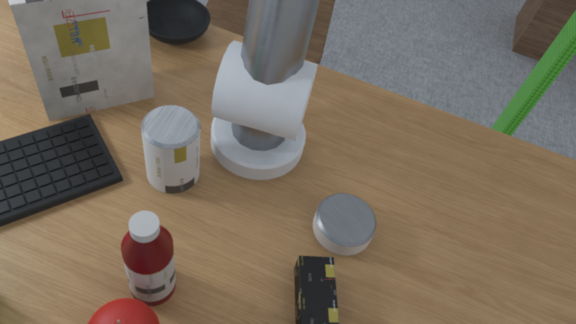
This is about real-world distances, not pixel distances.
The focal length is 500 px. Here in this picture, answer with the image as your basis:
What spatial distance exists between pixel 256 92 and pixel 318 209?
18.1 cm

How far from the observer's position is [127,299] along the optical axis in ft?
1.796

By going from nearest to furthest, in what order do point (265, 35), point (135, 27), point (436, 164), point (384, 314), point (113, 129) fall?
point (265, 35)
point (384, 314)
point (135, 27)
point (113, 129)
point (436, 164)

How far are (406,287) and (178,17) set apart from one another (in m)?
0.623

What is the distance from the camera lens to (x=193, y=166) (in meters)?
0.680

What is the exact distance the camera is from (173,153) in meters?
0.631

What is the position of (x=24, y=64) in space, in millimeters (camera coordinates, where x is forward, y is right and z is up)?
(812, -427, 158)

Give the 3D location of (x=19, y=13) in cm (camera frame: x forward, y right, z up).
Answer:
(60.1, -32.2, 17.8)

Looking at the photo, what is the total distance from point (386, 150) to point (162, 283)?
16.59 inches

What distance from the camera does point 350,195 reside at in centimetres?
70.9

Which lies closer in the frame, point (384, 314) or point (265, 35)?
point (265, 35)

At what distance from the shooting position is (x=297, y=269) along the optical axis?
64.0 cm

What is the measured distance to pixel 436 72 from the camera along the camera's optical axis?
2449mm

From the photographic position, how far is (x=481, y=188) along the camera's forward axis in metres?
0.799

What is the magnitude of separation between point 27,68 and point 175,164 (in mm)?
352

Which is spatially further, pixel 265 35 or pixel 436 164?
pixel 436 164

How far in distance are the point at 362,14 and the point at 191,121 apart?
2187 millimetres

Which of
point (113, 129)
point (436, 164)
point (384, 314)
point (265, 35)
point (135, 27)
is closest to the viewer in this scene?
point (265, 35)

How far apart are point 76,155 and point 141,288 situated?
242 millimetres

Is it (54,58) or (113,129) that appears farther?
(113,129)

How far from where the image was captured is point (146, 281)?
1.802 ft

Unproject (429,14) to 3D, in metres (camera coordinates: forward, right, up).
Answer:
(2.738, 0.774, 0.806)

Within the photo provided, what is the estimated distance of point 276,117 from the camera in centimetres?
65.2
